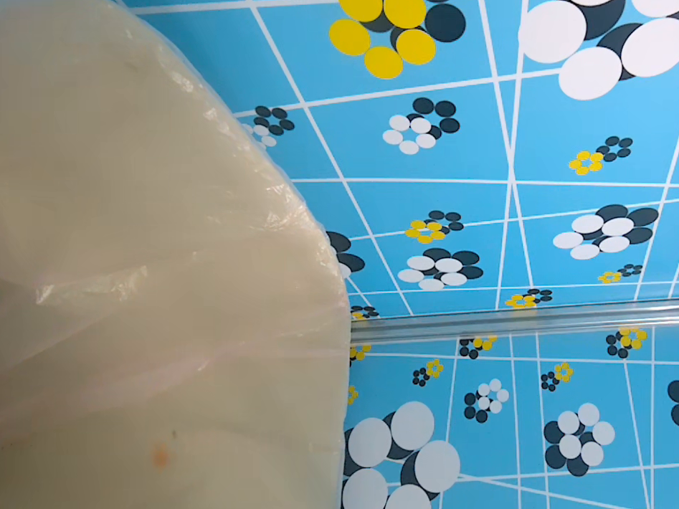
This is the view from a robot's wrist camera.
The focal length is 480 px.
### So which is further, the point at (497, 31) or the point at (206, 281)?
point at (497, 31)

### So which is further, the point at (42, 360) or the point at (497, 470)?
point at (497, 470)

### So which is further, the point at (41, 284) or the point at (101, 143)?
point at (41, 284)

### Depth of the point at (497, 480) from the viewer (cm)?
73.6

